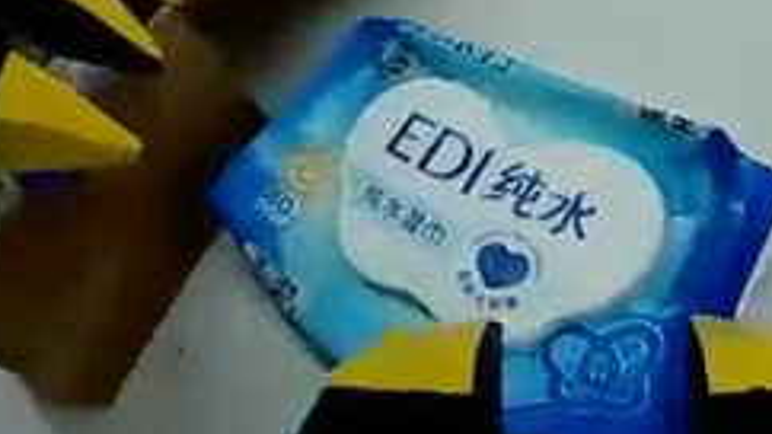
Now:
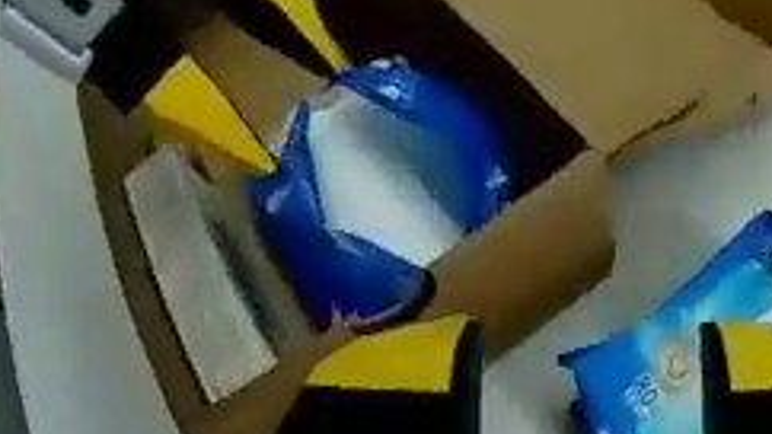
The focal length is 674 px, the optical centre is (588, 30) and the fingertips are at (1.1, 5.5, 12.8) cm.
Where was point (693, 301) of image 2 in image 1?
[306, 112]
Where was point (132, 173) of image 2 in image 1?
out of view
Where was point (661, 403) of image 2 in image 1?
[298, 210]
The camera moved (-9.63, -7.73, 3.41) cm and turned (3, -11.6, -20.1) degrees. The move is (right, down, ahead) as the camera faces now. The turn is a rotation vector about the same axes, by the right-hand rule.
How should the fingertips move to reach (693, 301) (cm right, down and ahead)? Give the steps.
Same point in image 1: (306, 112)
Lens distortion: too large to triangulate
Estimated depth ~ 21.1 cm
Right of the camera ~ 3.5 cm
Down from the camera ~ 9.1 cm
Offset = (right, down, depth) - fingertips = (3.5, 9.1, 21.1) - (1.1, 5.5, 12.8) = (2.4, 3.6, 8.3) cm
Between the fingers? no
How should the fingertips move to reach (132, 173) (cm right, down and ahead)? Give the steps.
Same point in image 1: out of view, so can't triangulate
Estimated depth ~ 22.4 cm
Right of the camera ~ -18.6 cm
Down from the camera ~ 5.9 cm
Offset = (right, down, depth) - fingertips = (-18.6, 5.9, 22.4) - (1.1, 5.5, 12.8) = (-19.7, 0.4, 9.6) cm
Between the fingers? no
